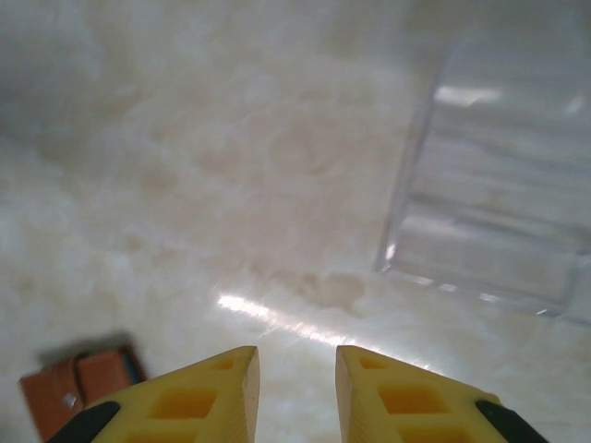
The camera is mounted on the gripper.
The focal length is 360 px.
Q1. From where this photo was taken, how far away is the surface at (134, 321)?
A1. 0.277 m

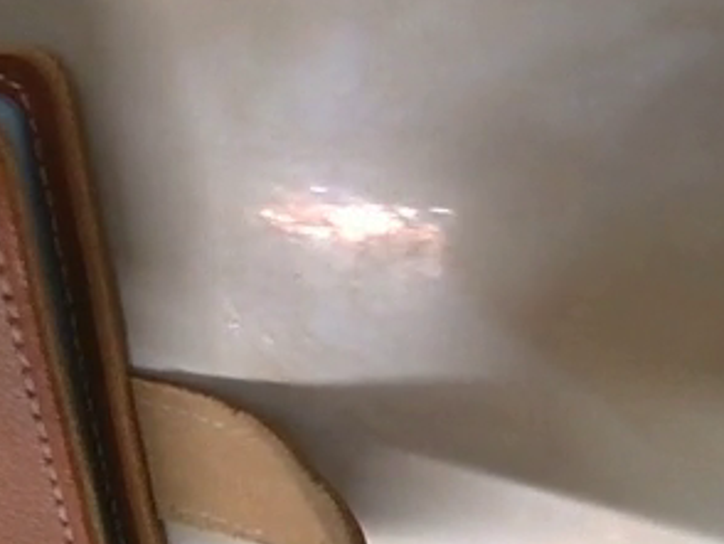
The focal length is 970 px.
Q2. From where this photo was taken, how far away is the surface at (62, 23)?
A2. 0.104 m

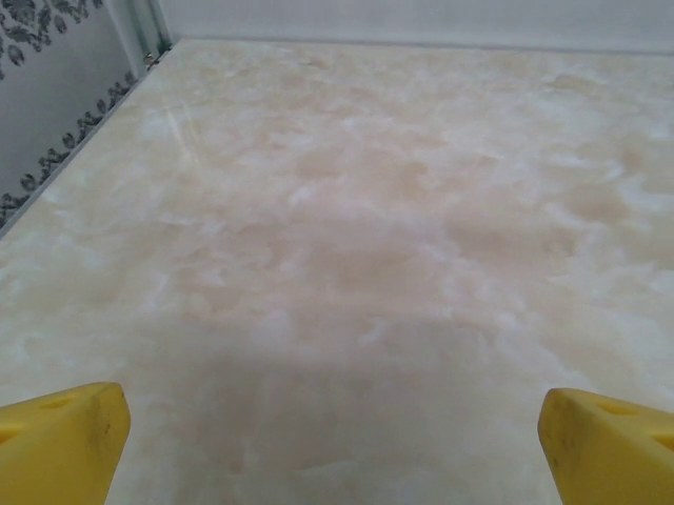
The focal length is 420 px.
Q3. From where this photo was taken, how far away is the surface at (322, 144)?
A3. 0.296 m

